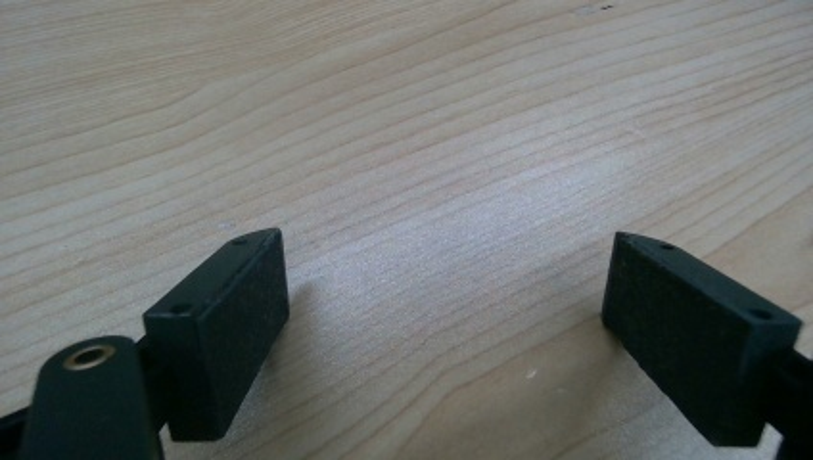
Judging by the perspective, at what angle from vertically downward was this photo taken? 27 degrees.
